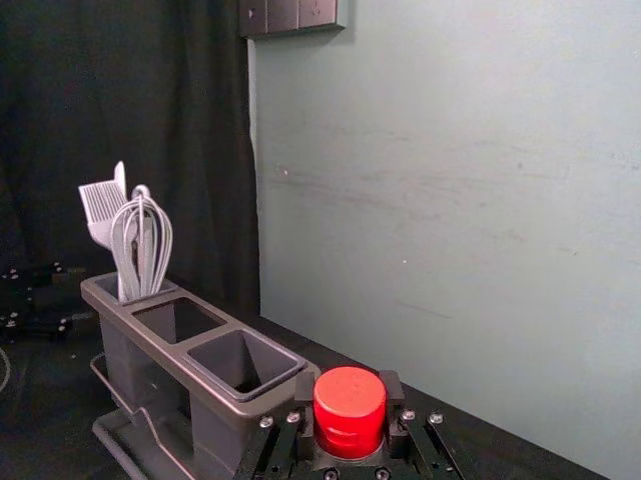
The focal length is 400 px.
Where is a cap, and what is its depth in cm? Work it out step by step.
Location: (349, 410)
Edges: (350, 366), (350, 459)
Apparent size = 459 - 366 = 93 px
Real size ~ 3.0 cm
Distance from the camera = focal length * real size / apparent size = 400 * 3.0 / 93 = 12.9 cm
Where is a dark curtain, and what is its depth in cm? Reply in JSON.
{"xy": [121, 91], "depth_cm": 79.3}
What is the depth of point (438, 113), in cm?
68.5
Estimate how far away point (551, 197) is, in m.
0.608
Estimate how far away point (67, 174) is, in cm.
78.3
